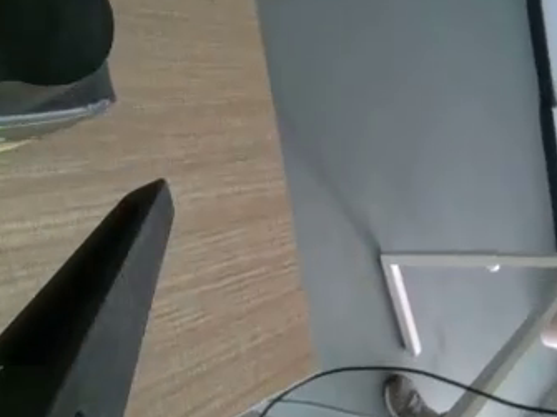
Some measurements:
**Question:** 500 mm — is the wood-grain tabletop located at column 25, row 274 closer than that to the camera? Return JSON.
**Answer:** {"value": true}

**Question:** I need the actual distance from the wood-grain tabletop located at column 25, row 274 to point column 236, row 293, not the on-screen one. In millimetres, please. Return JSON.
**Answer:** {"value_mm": 118}

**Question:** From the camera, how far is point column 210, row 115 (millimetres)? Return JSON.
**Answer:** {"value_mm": 326}

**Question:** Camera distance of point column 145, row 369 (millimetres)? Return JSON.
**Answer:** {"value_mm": 287}

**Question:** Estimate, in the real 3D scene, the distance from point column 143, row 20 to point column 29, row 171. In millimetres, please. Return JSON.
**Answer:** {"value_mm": 102}

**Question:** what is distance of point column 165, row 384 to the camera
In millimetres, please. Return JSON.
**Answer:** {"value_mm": 294}

